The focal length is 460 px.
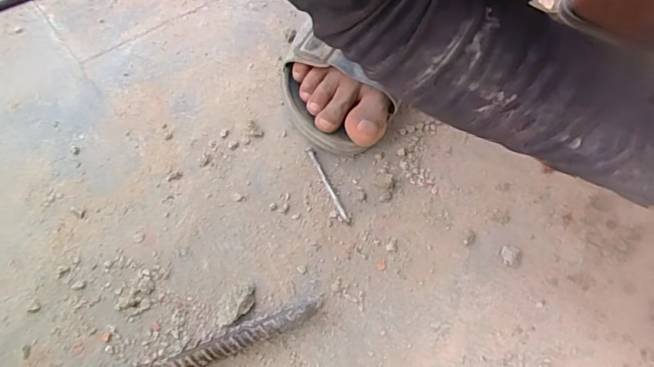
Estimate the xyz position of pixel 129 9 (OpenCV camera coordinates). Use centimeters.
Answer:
(-20.0, -17.7, 46.4)

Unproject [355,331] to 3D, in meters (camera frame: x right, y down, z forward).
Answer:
(0.019, 0.101, 0.312)

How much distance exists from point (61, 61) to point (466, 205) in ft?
1.273

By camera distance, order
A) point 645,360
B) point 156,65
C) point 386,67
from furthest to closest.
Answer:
point 156,65, point 645,360, point 386,67

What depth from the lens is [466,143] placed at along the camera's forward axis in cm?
39.4

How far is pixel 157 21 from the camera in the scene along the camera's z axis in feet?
1.500

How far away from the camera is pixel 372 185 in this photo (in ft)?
1.208

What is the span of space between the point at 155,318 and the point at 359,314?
0.139 m

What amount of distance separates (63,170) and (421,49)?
0.301 meters

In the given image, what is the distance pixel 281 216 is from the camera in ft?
1.161

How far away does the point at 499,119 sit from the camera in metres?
0.234

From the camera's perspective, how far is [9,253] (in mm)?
333

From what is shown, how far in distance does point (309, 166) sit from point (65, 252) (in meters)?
0.193

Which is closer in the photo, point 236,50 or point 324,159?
point 324,159

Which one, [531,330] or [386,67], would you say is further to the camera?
[531,330]

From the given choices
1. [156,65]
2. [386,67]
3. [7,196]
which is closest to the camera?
[386,67]

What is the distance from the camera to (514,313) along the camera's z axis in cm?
32.1

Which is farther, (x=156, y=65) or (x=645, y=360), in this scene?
(x=156, y=65)

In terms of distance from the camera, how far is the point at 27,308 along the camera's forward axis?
1.023ft

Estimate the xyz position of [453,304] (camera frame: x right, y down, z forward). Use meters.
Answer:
(0.090, 0.086, 0.324)

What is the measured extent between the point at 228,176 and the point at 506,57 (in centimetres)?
23.1

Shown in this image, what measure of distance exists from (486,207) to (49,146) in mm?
360

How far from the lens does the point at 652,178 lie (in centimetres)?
21.7
